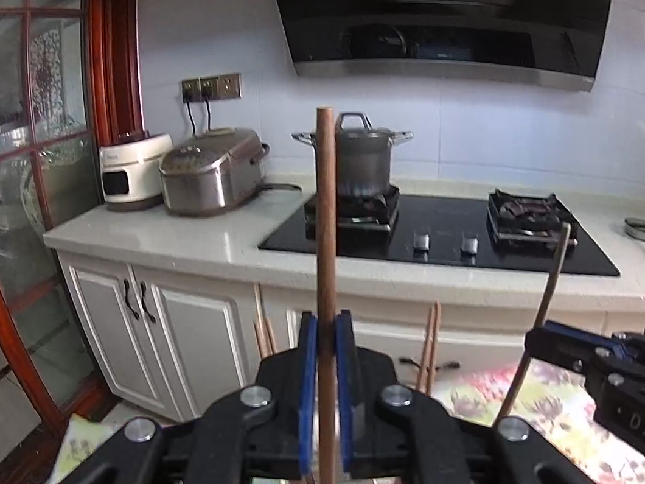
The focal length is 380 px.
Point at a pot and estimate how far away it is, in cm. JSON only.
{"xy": [363, 150], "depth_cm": 83.3}
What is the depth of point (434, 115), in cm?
109.0
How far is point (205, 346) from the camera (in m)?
0.917
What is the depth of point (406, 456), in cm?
6.5
